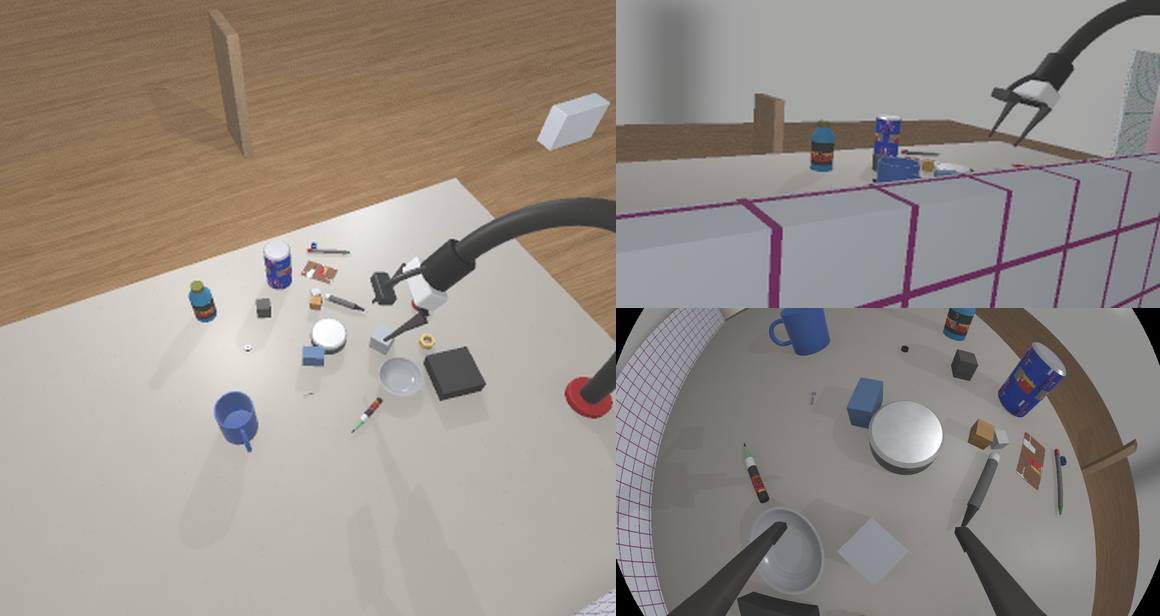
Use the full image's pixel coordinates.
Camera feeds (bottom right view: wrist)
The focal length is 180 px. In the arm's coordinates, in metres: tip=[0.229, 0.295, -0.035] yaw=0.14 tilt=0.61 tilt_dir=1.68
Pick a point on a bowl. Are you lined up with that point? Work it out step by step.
Bowl: at (790, 552)
Where the gripper would land if it went straight down: (872, 528)
Gap right in the image: about -0.097 m
Gap up in the image: about -0.038 m
Image right, in the arm's axes = (cos(yaw), sin(yaw)) = (cos(0.14), sin(0.14)) = (0.990, 0.140)
Image up, in the arm's axes = (-sin(yaw), cos(yaw)) = (-0.140, 0.990)
Move = gap right * image right + gap up * image up = -0.097 * (0.990, 0.140) + (-0.038) * (-0.140, 0.990) = (-0.091, -0.051) m
New position = tip + move = (0.229, 0.295) + (-0.091, -0.051) = (0.138, 0.244) m
Length of the move = sqrt((-0.091)^2 + (-0.051)^2) = 0.104 m
Lined up (within 0.02 m)? 0.104 >= 0.02, so no
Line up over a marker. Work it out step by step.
Marker: at (981, 487)
Where the gripper would land if it went straight down: (872, 528)
Gap right in the image: about 0.123 m
Gap up in the image: about 0.040 m
Image right, in the arm's axes = (cos(yaw), sin(yaw)) = (cos(0.14), sin(0.14)) = (0.990, 0.140)
Image up, in the arm's axes = (-sin(yaw), cos(yaw)) = (-0.140, 0.990)
Move = gap right * image right + gap up * image up = 0.123 * (0.990, 0.140) + 0.040 * (-0.140, 0.990) = (0.116, 0.057) m
New position = tip + move = (0.229, 0.295) + (0.116, 0.057) = (0.345, 0.352) m
Length of the move = sqrt(0.116^2 + 0.057^2) = 0.129 m
Lined up before moving (within 0.02 m)? 0.129 >= 0.02, so no
